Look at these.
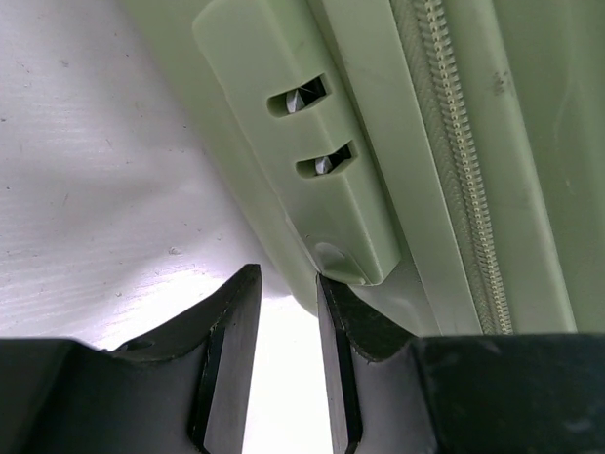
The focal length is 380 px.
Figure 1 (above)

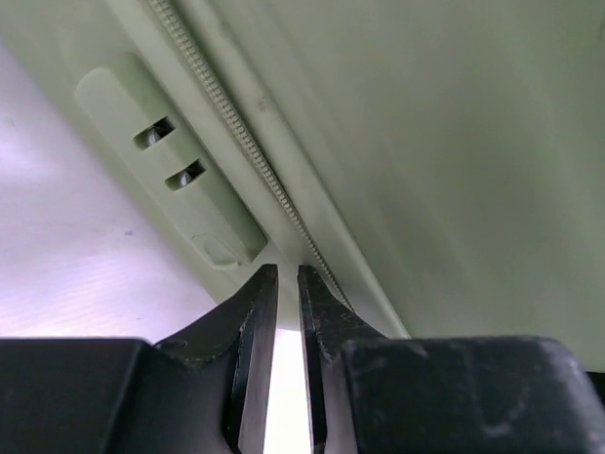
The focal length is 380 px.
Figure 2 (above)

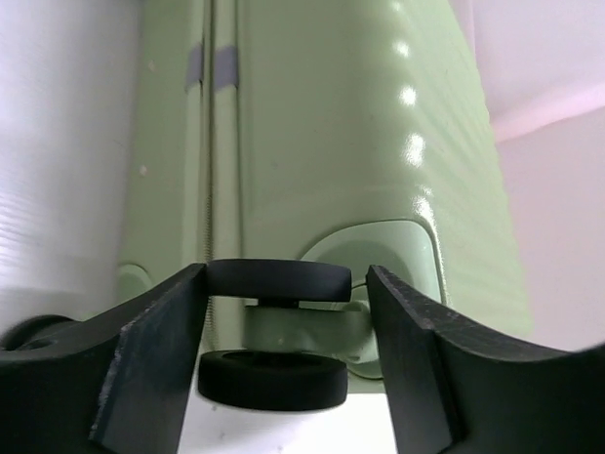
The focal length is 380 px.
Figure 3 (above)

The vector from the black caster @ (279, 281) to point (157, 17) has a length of 33.2 cm.
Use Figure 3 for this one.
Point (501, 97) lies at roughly 80.4 cm from the camera.
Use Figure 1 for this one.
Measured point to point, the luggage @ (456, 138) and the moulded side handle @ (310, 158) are 4.1 cm apart.
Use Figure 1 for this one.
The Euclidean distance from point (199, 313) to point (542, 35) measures 10.1 cm.
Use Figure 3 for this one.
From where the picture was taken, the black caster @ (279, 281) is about 12.5 cm away.
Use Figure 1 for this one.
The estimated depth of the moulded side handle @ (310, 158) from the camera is 11.6 cm.
